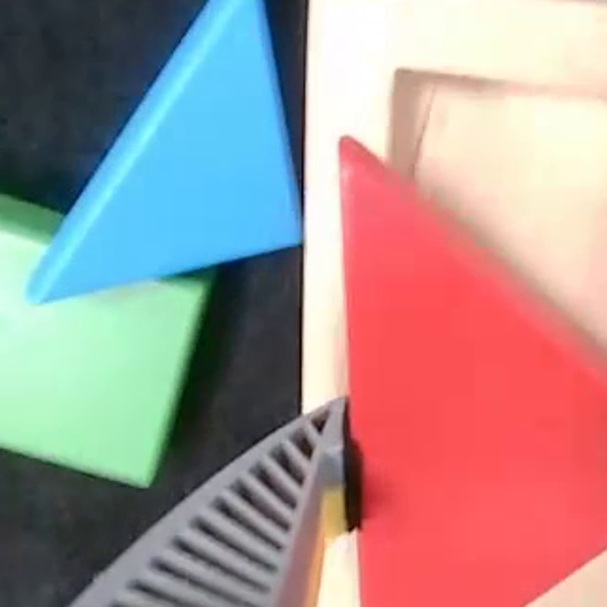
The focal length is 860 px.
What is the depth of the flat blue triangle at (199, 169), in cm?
10.0
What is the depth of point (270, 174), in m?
0.104
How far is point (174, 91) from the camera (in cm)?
10.1
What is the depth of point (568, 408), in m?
0.109
